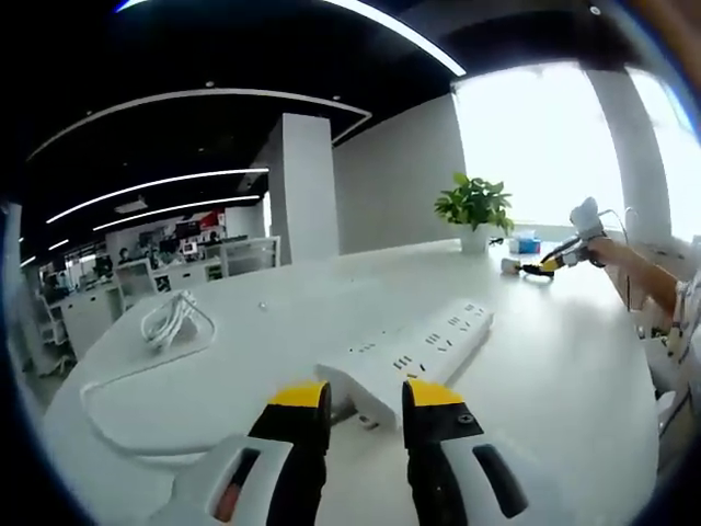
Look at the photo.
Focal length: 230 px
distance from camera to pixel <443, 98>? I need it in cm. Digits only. 202.1
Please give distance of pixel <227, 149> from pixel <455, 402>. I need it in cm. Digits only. 451.4
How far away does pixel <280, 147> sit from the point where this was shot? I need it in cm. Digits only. 267.7
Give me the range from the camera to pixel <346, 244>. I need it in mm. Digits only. 3900
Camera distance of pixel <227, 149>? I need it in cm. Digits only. 315.7
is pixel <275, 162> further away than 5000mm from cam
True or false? false
